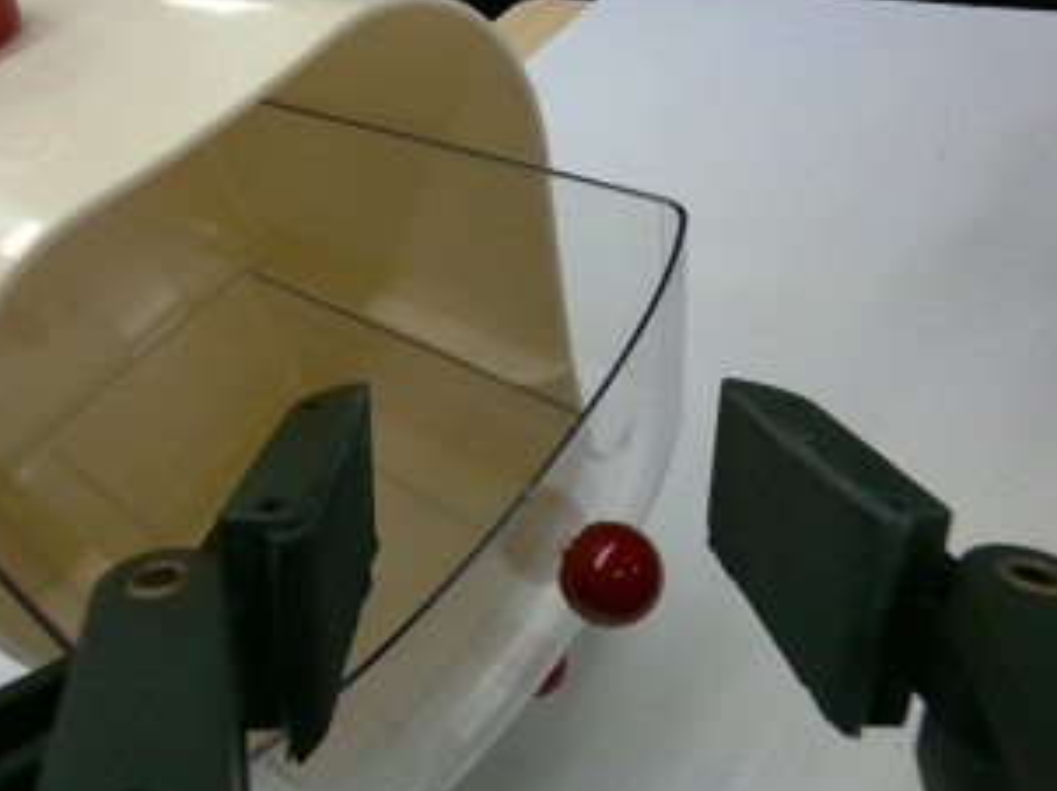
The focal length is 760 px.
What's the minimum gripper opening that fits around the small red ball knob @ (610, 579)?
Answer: 13 millimeters
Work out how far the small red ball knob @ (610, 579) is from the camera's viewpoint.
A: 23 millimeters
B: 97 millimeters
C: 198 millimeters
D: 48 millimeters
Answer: B
